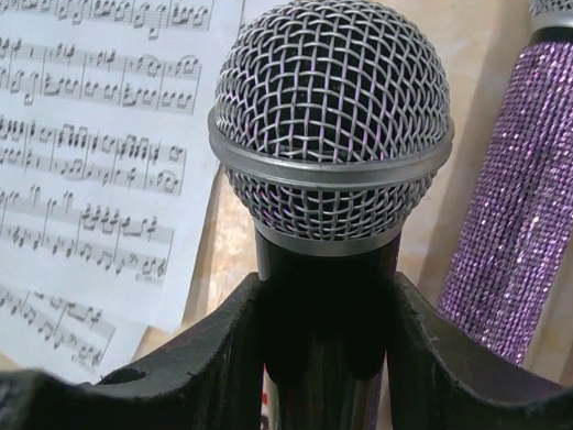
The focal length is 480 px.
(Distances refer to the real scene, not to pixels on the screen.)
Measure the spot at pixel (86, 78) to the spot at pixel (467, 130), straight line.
19.7 centimetres.

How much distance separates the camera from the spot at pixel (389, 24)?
8.9 centimetres.

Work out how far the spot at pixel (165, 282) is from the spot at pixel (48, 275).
7.1 centimetres.

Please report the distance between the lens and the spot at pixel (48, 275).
27.0 centimetres.

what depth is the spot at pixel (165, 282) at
24.5 centimetres.

